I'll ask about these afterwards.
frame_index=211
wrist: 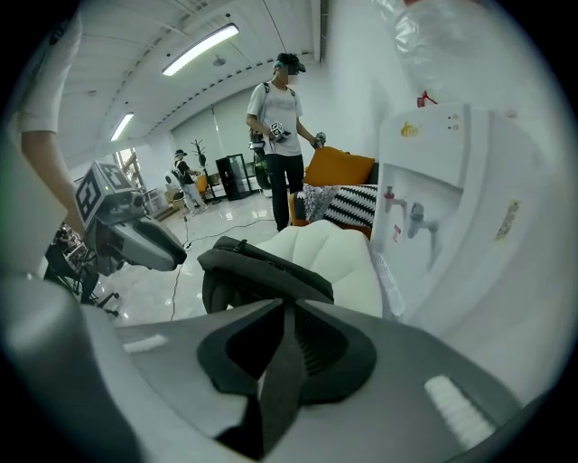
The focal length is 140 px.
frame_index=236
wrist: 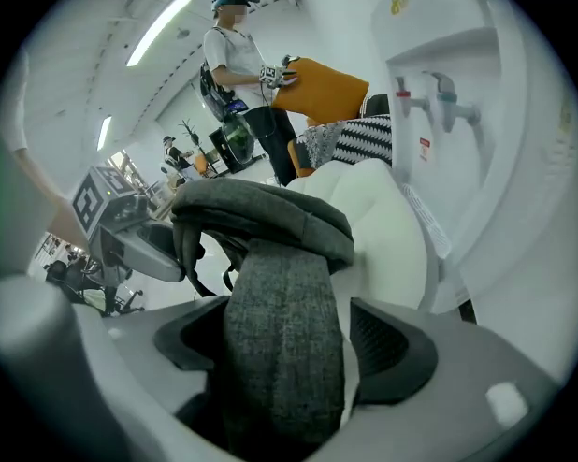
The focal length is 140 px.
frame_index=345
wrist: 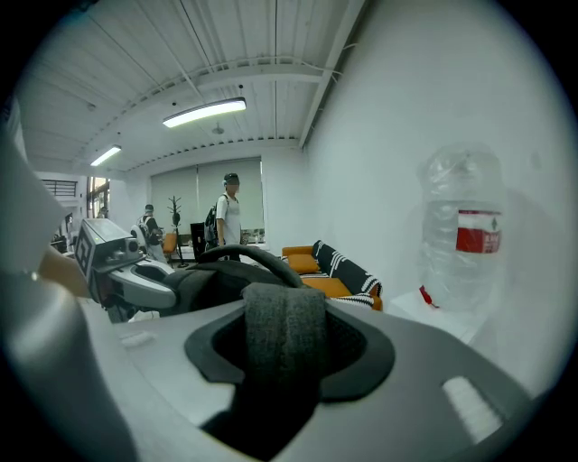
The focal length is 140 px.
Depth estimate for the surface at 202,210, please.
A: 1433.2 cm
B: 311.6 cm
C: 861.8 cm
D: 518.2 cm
B
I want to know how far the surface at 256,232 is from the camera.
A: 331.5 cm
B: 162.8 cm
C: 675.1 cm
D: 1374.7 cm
A
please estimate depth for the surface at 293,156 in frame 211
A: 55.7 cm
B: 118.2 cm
B
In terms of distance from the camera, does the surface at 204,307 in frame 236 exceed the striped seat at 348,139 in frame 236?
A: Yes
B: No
B
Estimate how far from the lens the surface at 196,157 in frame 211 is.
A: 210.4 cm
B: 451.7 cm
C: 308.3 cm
C
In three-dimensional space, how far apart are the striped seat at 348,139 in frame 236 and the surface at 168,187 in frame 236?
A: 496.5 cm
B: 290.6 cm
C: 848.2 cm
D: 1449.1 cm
A
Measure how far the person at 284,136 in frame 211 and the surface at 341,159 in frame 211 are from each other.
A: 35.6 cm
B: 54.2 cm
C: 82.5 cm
B
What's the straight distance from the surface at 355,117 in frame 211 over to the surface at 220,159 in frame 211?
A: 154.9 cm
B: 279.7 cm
B
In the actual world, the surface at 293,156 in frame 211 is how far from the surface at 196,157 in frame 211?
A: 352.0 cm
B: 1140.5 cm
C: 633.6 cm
A
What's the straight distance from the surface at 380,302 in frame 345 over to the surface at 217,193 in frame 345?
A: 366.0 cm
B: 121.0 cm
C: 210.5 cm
A
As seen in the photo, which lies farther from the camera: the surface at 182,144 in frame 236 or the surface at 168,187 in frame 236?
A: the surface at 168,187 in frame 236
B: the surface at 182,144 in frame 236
A
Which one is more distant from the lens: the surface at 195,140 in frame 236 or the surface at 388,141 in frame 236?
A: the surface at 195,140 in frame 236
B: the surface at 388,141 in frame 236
A
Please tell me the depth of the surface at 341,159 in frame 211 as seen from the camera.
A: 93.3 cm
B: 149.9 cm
A
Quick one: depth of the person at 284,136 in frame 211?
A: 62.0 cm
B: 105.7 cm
B
